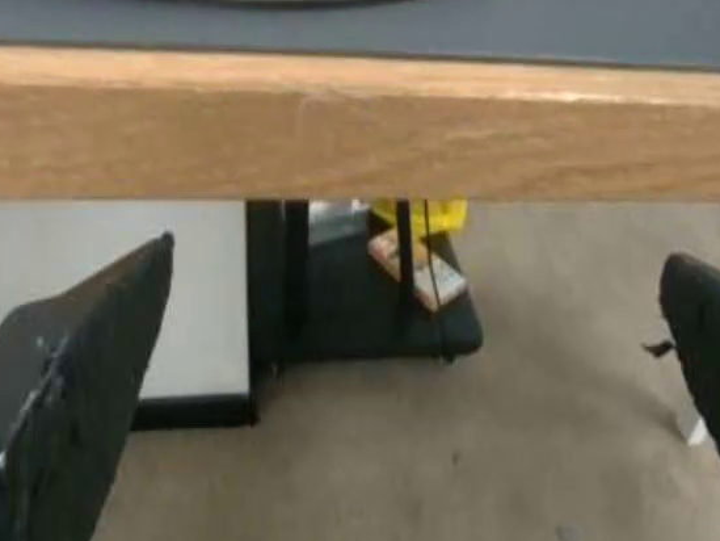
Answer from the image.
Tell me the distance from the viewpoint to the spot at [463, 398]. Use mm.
Depth: 1161 millimetres.
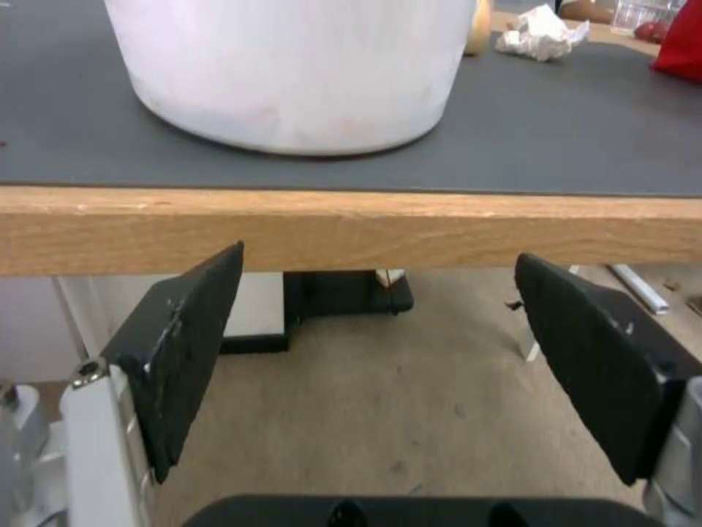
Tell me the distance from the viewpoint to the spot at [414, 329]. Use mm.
Depth: 1196 millimetres.
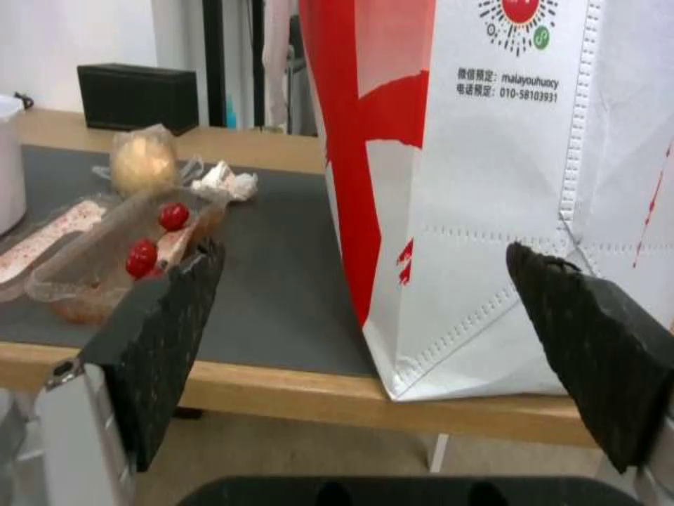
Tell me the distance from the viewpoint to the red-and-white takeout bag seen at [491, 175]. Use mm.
Depth: 201 millimetres.
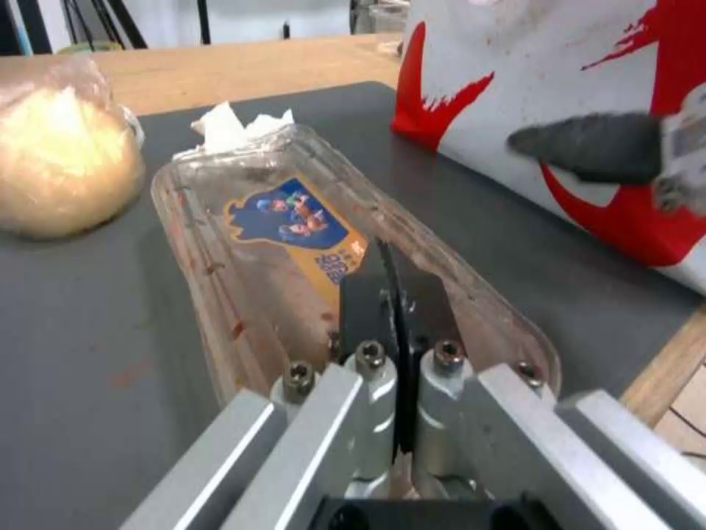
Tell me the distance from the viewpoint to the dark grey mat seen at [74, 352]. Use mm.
Depth: 161 millimetres.
